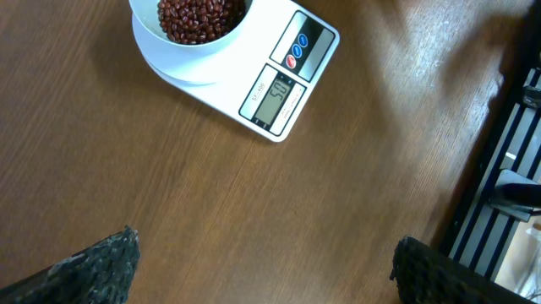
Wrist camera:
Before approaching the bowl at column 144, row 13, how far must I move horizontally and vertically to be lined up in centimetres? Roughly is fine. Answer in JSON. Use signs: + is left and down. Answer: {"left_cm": 12, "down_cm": -8}
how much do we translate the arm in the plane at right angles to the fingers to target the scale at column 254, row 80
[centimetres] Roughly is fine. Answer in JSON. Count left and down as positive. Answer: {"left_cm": 2, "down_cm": -1}
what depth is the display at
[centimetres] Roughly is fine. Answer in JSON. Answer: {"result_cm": 32}
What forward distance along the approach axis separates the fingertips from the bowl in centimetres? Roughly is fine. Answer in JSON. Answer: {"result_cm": 23}
